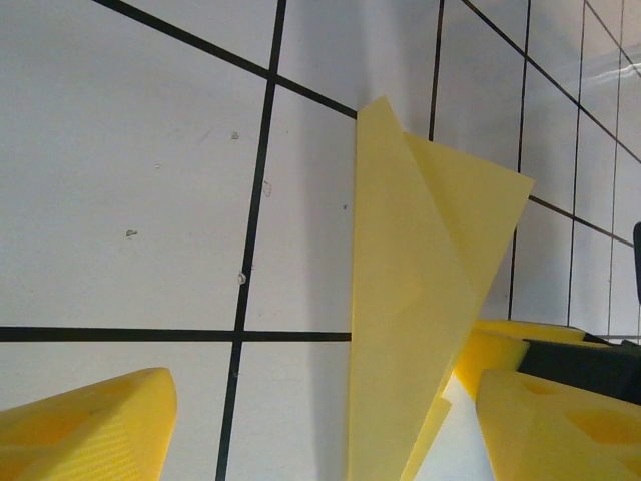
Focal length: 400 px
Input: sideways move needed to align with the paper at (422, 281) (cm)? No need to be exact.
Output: 4 cm right.
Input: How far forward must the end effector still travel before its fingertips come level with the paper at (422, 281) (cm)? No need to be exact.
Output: About 8 cm.
